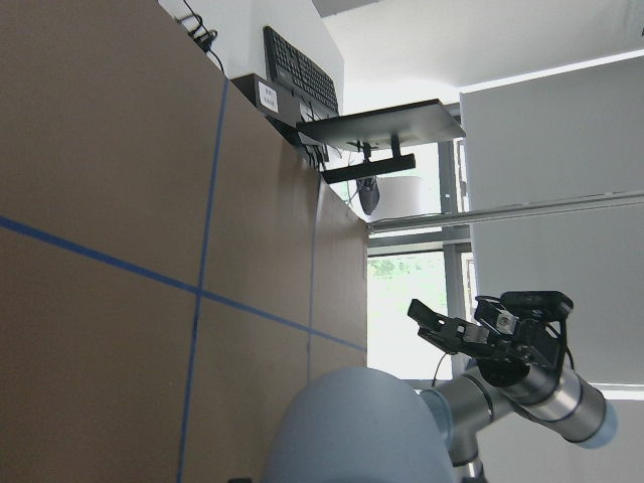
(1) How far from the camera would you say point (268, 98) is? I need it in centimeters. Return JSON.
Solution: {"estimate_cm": 107.5}
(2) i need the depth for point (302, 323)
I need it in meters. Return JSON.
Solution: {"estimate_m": 1.048}
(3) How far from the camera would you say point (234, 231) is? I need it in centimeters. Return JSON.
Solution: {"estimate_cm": 84.2}
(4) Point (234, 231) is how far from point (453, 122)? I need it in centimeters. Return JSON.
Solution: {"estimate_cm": 57.2}
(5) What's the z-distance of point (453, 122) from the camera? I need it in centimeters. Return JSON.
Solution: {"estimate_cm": 106.9}
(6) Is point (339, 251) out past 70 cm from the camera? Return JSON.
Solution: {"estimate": true}
